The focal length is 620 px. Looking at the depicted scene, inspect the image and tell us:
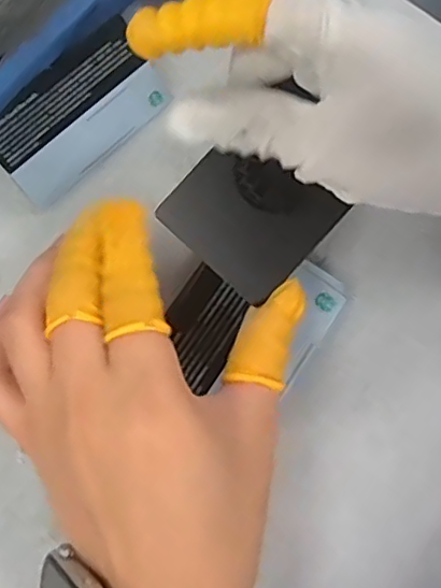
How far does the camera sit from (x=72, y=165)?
0.29 metres

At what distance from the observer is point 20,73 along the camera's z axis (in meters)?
0.24

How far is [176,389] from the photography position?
19.5 centimetres

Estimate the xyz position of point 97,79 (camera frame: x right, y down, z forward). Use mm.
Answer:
(-57, -99, 267)

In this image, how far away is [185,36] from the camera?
0.629 feet

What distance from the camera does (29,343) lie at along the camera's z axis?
0.20 metres

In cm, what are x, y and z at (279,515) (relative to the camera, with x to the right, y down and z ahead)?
(2.0, 8.5, 27.9)

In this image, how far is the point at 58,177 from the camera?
11.42 inches

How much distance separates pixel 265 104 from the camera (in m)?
0.21

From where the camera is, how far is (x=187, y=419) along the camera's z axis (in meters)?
0.19

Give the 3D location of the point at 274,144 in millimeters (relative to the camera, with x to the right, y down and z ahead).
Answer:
(18, -52, 212)

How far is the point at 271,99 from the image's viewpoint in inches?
8.17
